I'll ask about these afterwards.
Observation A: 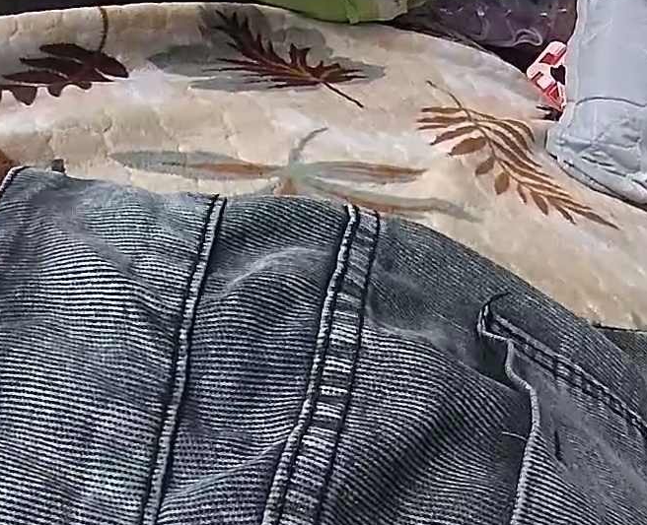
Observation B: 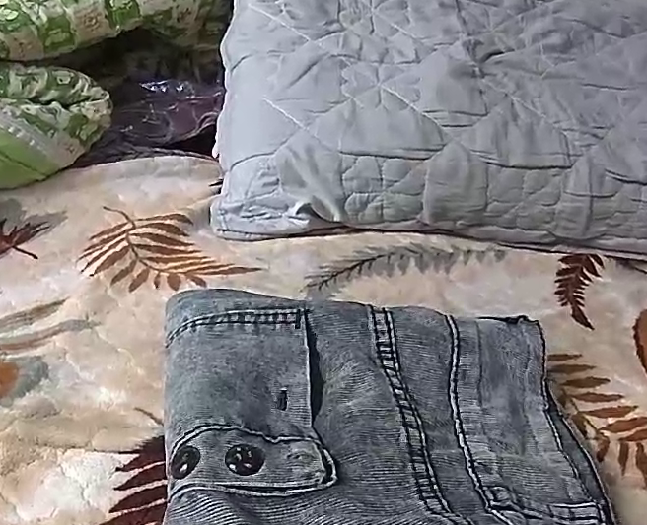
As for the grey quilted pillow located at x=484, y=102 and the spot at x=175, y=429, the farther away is the grey quilted pillow located at x=484, y=102.
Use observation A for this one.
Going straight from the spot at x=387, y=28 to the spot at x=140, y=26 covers 23.4 centimetres.
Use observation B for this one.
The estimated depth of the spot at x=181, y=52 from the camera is 76.6 centimetres.
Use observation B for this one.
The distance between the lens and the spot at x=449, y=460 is 26.3 centimetres.
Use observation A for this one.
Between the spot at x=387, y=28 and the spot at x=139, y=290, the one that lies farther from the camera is the spot at x=387, y=28.
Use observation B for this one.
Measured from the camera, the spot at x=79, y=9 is 58.5 centimetres away.
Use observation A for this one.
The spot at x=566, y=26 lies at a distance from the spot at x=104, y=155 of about 54.4 centimetres.
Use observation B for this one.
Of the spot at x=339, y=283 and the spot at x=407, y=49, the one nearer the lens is the spot at x=339, y=283.
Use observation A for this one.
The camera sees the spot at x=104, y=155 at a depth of 27.6 centimetres.
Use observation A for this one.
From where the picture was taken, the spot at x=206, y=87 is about 37.9 centimetres away.
